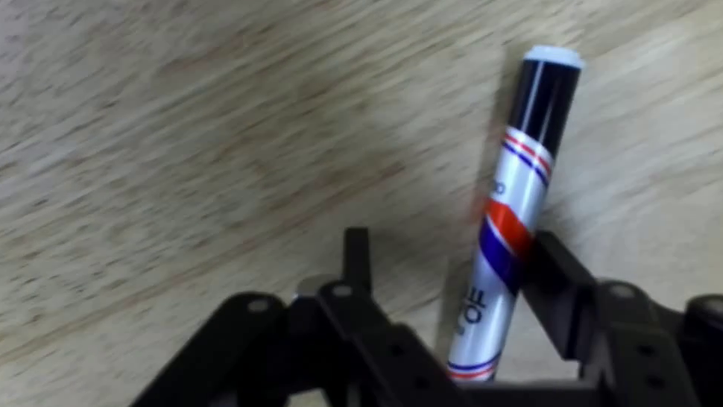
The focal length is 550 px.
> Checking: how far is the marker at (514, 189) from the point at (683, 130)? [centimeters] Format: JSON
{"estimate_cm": 5.7}
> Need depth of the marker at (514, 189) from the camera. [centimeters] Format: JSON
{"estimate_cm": 15.6}
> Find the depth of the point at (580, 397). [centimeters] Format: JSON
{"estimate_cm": 9.5}
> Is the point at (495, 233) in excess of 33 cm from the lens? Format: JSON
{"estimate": false}
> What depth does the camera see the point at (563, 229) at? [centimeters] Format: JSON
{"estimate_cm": 17.2}
